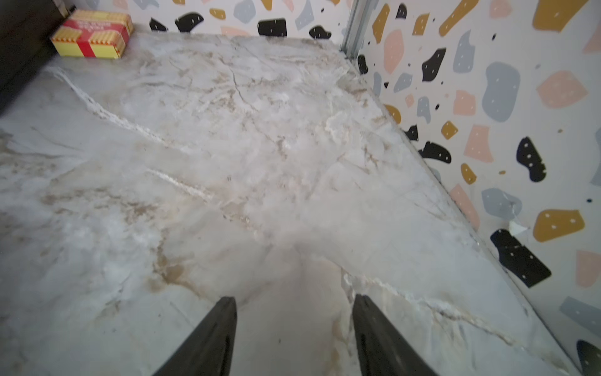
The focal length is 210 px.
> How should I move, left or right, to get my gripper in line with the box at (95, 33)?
Left
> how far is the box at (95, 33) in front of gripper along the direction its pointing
About 265 mm
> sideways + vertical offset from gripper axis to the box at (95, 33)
Left by 267 mm; up by 132 mm
